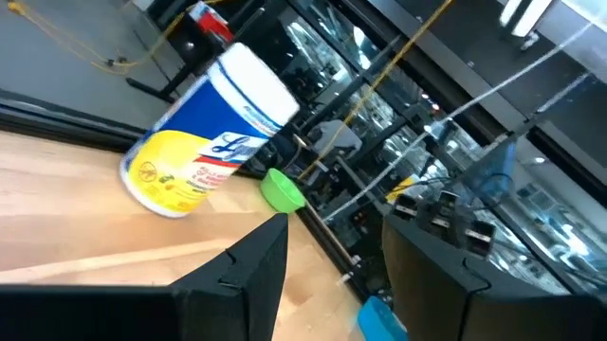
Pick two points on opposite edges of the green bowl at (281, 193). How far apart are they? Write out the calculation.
Physical size ≈ 10.6 cm
Edge pixels: (265, 177), (296, 208)
Apparent size = √((296 − 265)² + (208 − 177)²) = 44 px
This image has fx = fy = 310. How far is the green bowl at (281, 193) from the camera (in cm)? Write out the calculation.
Distance = focal length × physical size ÷ apparent size = 310 × 10.6 ÷ 44 = 74.7 cm
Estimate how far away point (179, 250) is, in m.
0.36
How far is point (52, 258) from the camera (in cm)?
23.8
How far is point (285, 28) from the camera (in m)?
4.08
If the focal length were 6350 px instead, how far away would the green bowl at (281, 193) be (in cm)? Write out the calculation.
Distance = focal length × physical size ÷ apparent size = 6350 × 10.6 ÷ 44 = 1529.8 cm
